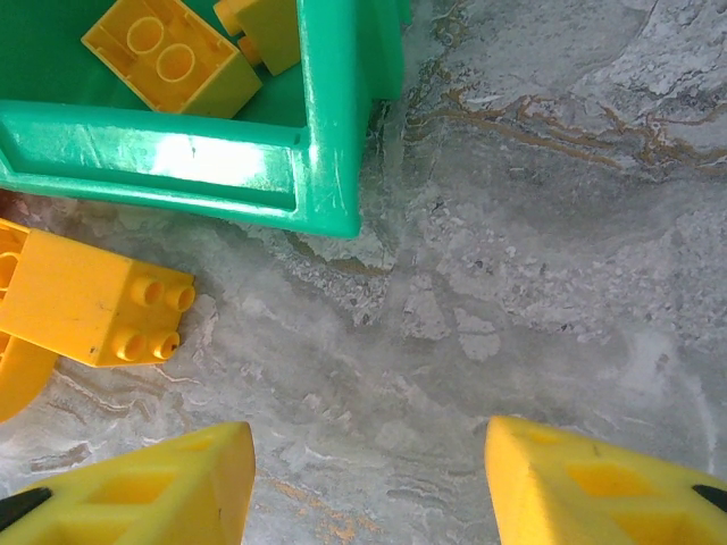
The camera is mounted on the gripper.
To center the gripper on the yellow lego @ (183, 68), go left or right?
left
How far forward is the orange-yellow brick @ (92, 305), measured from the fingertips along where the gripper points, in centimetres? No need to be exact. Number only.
4
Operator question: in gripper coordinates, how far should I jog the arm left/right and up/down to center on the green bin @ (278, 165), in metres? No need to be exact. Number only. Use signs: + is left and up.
0.02, 0.05
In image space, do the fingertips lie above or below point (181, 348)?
Below.
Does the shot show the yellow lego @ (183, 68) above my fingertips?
Yes.
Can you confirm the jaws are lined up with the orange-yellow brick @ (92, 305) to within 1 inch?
No.
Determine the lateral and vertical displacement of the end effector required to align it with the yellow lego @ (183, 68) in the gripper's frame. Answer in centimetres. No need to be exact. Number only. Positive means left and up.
6, 7
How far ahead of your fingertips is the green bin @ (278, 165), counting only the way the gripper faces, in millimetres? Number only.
41
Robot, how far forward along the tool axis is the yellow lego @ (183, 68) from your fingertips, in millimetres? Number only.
85
